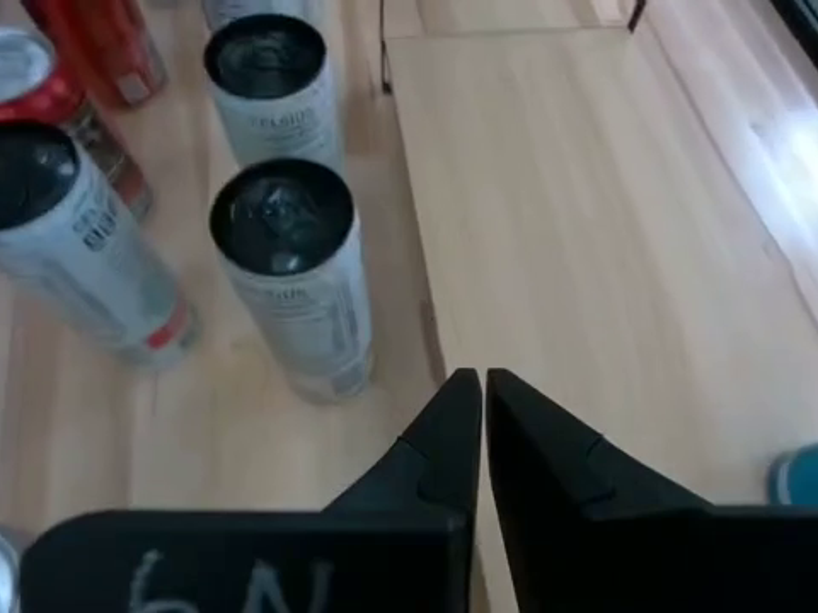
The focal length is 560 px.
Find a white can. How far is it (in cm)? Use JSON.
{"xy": [28, 205], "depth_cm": 20.5}
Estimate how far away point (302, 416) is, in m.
0.33
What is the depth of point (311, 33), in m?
0.26
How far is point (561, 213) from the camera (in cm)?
35.4
